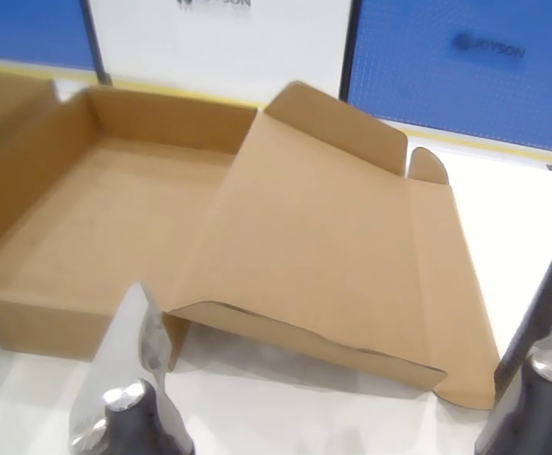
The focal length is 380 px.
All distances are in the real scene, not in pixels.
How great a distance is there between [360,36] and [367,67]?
0.17 metres

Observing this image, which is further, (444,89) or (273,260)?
(444,89)

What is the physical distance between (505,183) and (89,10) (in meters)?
2.58

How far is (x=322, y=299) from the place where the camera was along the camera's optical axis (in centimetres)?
29.5

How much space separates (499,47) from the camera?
1.92 meters

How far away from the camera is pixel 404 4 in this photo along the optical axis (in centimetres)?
192.7

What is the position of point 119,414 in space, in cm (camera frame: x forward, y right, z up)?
(8.2, -3.3, -4.0)

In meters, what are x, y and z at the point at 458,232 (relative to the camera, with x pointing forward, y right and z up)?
(0.412, 0.209, -0.005)

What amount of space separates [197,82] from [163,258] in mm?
2328

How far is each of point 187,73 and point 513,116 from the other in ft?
6.56

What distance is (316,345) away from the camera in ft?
0.75

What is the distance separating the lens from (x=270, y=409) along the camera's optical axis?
264 mm

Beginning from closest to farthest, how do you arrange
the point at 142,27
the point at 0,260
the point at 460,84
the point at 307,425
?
the point at 307,425, the point at 0,260, the point at 460,84, the point at 142,27

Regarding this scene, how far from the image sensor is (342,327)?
28.2 centimetres

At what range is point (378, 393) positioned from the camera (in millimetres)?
270

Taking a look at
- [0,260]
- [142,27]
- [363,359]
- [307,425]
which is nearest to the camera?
[363,359]

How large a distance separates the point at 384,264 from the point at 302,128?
0.21 meters

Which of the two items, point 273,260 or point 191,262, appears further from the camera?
point 273,260

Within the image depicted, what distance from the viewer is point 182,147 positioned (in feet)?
1.74

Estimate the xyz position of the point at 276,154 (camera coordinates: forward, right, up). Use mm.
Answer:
(420, -1, 77)

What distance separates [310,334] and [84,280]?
23.3cm

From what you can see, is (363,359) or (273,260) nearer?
(363,359)

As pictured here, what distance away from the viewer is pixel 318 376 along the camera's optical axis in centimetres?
28.2
